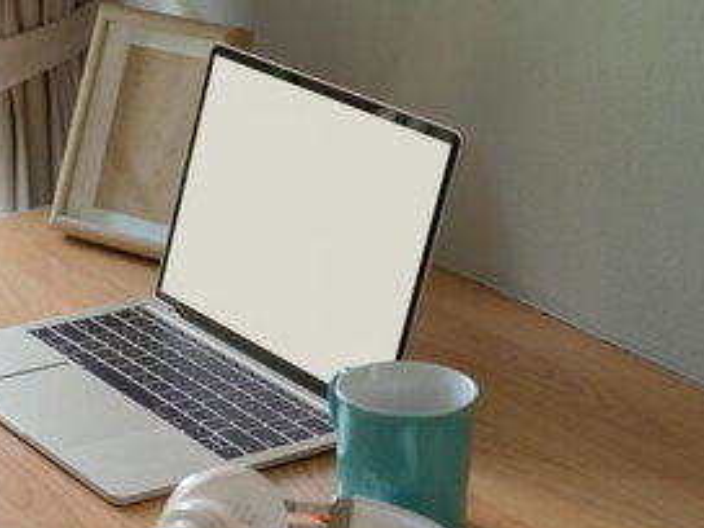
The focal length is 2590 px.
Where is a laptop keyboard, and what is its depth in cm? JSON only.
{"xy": [187, 381], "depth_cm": 189.4}
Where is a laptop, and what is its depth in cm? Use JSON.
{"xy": [231, 293], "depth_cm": 194.5}
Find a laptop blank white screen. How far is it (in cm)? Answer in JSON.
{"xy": [304, 221], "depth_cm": 188.4}
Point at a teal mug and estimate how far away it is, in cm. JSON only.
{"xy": [405, 436], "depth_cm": 164.4}
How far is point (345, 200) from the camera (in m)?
1.848
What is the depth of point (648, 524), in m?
1.703
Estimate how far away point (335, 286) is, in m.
1.855
